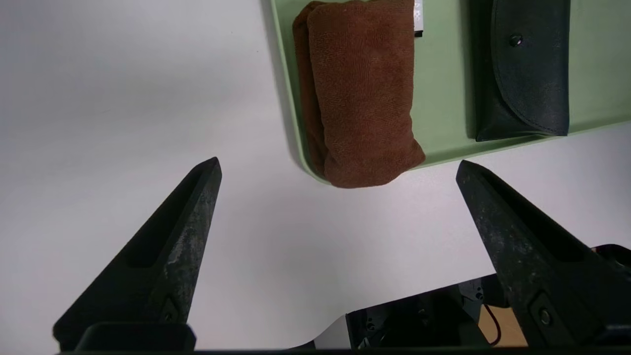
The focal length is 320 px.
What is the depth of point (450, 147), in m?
0.295
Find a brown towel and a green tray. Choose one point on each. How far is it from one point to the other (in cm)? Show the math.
Brown towel: pixel (353, 35), depth: about 20.1 cm
Green tray: pixel (441, 112), depth: about 28.5 cm
Difference in the image plane: about 9.5 cm
Depth difference = 28.5 - 20.1 = 8.4 cm
Total distance = sqrt(difference in the image plane^2 + depth difference^2) = sqrt(9.5^2 + 8.4^2) = 12.7 cm
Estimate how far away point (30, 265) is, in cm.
26.1
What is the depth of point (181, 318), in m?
0.083
